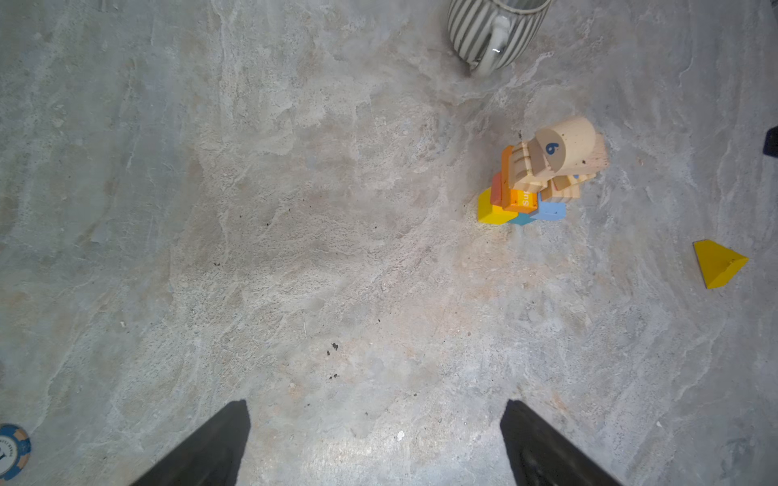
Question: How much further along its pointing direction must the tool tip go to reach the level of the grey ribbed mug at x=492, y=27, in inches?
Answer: Close to 11.0 in.

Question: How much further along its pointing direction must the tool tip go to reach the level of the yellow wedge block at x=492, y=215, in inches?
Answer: Close to 8.5 in.

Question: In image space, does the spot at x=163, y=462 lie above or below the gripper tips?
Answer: The spot at x=163, y=462 appears below the gripper tips in the picture.

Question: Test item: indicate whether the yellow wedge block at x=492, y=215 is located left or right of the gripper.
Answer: My answer: right.

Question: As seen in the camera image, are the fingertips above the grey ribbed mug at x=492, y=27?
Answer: No.

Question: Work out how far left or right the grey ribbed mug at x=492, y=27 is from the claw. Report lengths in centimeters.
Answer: From here, 12.2 cm right.

